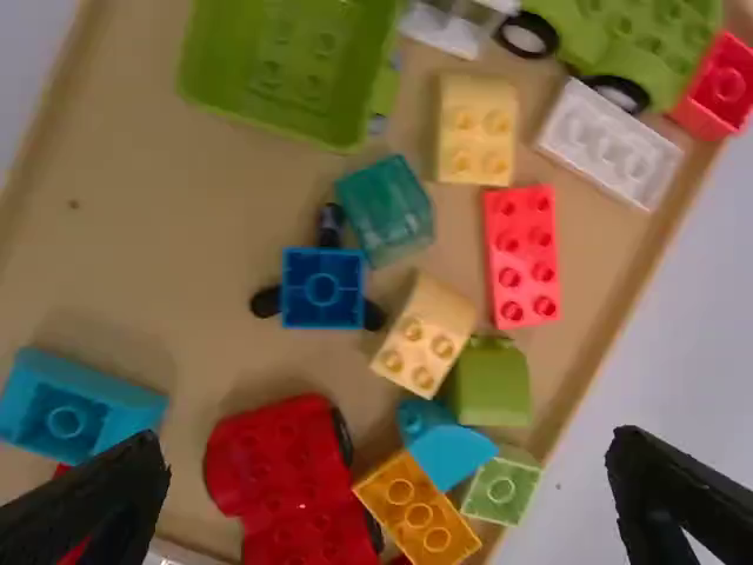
The displacement from the fingertips to the orange-yellow block @ (418, 506) in the end-effector frame is 1.4 cm right, 11.4 cm down and 7.7 cm forward.
The displacement from the fingertips to the green car @ (641, 41) in the end-effector frame is 10.4 cm right, 8.1 cm up and 14.2 cm forward.
